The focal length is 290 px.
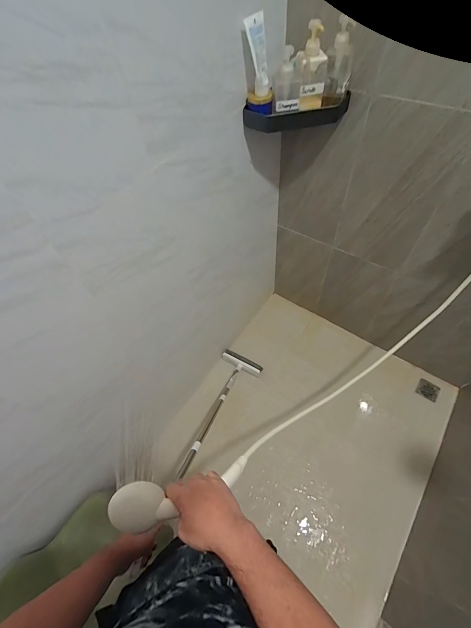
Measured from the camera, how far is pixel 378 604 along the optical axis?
1024 mm

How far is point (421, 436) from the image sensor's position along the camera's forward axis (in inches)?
50.53

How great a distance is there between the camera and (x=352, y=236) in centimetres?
117.9

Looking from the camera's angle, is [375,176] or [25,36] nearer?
[25,36]

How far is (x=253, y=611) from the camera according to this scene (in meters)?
0.35

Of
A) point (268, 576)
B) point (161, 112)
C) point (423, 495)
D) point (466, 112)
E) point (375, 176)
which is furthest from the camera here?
point (423, 495)

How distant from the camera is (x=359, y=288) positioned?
4.425 feet

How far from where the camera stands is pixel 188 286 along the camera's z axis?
106.9 cm

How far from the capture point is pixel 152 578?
501mm

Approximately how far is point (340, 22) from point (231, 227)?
1.993ft

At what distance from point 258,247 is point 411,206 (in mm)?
619

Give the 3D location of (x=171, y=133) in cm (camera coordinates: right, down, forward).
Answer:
(-14.9, -42.1, 68.1)

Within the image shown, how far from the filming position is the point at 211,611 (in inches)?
12.95

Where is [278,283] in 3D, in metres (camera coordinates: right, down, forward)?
(0.241, -0.171, 1.648)

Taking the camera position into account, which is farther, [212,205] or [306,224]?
[306,224]

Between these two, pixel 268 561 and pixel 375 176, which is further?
pixel 375 176

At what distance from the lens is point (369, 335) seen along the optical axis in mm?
1517

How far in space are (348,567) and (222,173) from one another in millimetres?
1472

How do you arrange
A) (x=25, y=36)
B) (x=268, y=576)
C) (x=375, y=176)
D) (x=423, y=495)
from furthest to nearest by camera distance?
(x=423, y=495) > (x=375, y=176) > (x=25, y=36) > (x=268, y=576)

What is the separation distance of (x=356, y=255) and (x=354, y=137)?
18.12 inches

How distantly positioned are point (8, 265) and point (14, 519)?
2.519 feet

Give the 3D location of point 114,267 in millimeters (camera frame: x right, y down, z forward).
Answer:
(-307, -119, 746)

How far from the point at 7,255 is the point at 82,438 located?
2.170ft
